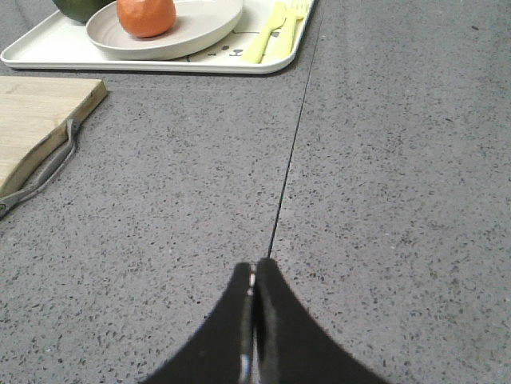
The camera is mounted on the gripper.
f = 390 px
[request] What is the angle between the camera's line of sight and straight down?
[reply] 44 degrees
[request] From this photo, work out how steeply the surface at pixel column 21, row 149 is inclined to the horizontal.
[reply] 1 degree
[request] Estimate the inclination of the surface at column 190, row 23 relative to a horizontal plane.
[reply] 0 degrees
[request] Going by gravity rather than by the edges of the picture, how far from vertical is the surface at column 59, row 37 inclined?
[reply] 90 degrees
